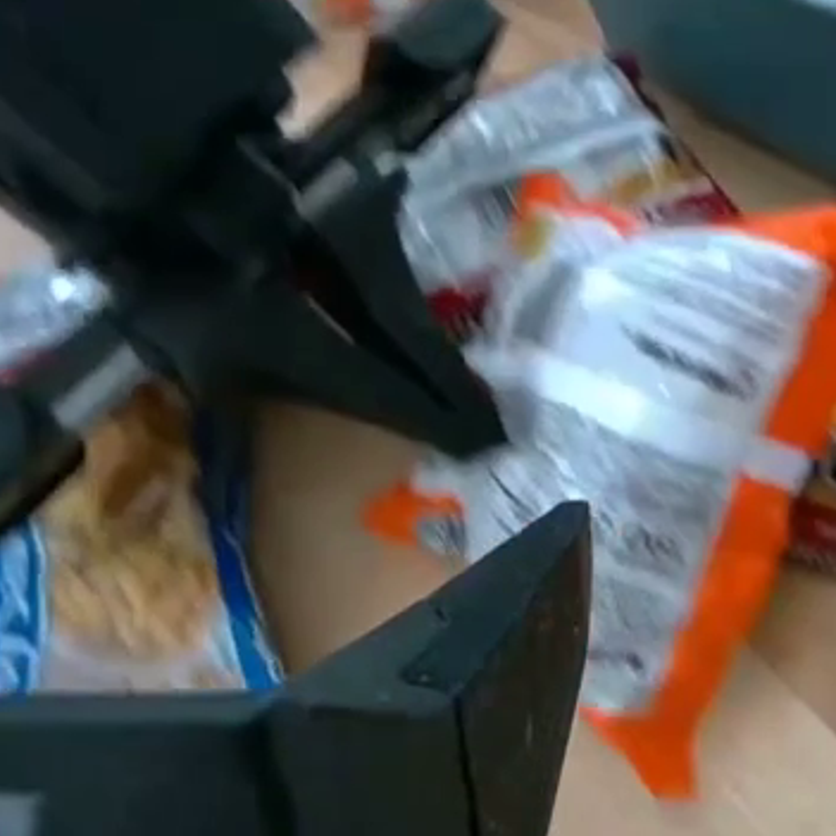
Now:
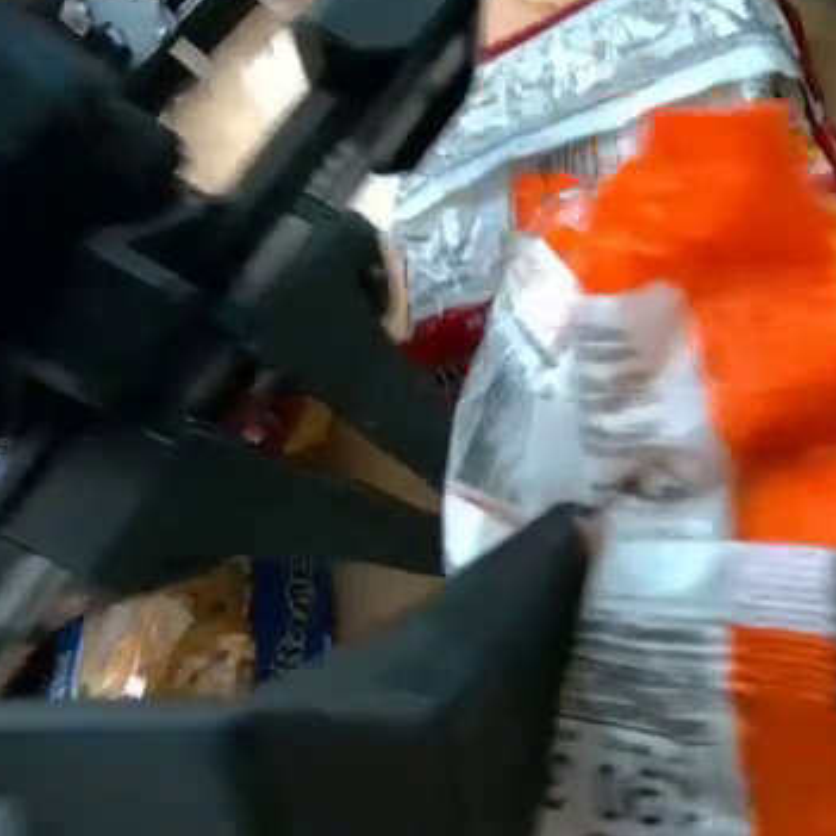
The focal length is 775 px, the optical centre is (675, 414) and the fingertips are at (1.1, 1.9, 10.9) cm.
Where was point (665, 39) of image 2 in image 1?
[570, 115]
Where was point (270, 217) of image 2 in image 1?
[332, 157]
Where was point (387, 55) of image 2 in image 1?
[432, 71]
